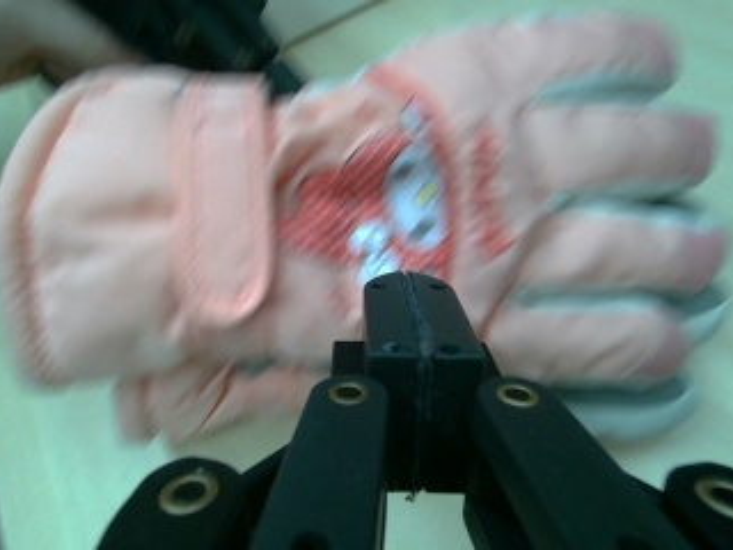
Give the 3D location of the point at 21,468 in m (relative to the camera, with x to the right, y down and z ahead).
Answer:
(-0.131, 0.073, 0.184)

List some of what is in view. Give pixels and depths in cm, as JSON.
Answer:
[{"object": "top glove", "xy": [351, 230], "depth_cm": 13.8}]

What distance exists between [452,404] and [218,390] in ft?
0.320

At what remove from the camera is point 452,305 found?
0.090m

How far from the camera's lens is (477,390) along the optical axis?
72 mm

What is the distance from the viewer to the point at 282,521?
48 millimetres

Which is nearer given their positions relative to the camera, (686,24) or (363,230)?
(363,230)

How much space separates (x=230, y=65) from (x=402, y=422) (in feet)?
0.543

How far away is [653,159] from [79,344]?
0.150m

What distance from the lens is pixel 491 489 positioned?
2.71 inches

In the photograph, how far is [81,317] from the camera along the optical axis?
0.116 m

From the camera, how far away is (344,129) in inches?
5.24

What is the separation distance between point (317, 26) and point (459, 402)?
33.8 centimetres

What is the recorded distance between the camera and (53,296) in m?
0.119

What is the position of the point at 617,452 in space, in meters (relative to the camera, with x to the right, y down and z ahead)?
(0.081, 0.058, 0.163)

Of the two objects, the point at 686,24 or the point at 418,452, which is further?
the point at 686,24

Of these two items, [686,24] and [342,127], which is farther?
[686,24]

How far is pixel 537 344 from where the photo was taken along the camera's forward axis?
0.125 m
